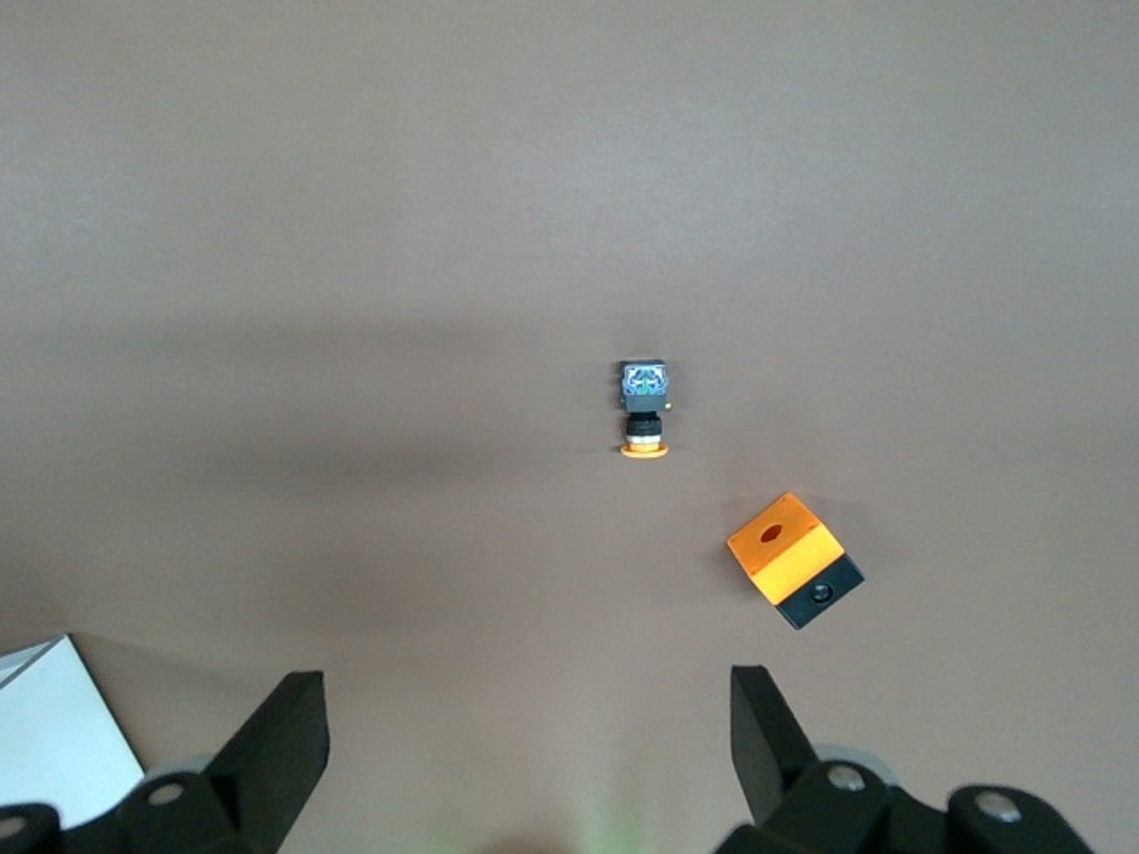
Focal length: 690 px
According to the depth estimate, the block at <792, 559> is 54 cm from the camera.
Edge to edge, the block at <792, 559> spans 9 cm.
